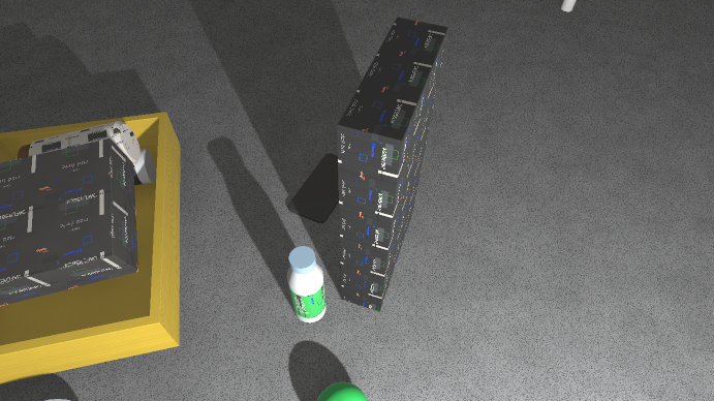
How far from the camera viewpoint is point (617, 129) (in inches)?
33.27

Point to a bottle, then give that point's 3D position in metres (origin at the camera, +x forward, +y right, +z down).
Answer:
(306,284), at (0.513, -0.059, 0.099)

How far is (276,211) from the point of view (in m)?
0.708

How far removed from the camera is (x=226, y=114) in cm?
85.4

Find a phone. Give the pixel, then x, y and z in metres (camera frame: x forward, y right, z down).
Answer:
(318, 191), at (0.724, -0.063, -0.014)

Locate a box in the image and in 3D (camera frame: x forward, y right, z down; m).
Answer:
(383, 156), at (0.372, 0.023, -0.037)

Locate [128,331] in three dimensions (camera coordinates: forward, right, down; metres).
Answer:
(0.508, -0.265, 0.152)

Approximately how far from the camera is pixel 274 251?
660 millimetres

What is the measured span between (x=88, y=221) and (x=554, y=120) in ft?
2.619

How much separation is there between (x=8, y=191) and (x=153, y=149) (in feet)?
0.840

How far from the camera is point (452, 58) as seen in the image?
98.4 cm

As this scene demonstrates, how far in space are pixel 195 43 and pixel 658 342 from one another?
3.365 ft

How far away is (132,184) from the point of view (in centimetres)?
60.8

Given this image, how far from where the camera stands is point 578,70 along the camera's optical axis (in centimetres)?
96.3

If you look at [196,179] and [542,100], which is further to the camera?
[542,100]

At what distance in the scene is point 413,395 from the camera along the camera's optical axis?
531 millimetres

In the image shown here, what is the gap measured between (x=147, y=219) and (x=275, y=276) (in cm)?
23.1

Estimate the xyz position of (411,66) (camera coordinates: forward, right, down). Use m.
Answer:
(0.416, 0.051, -0.125)
